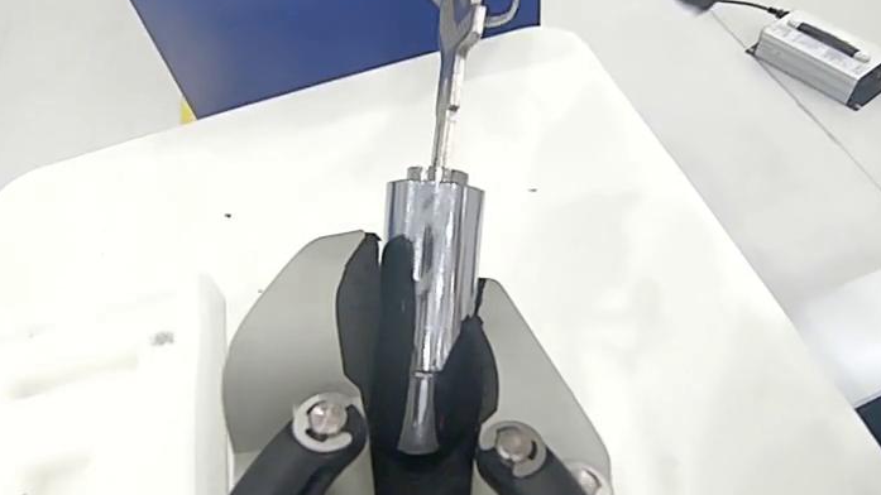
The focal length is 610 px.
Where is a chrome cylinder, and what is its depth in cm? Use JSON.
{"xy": [435, 215], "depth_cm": 11.0}
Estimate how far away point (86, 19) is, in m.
1.91
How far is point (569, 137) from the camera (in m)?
0.51
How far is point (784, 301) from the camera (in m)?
1.04
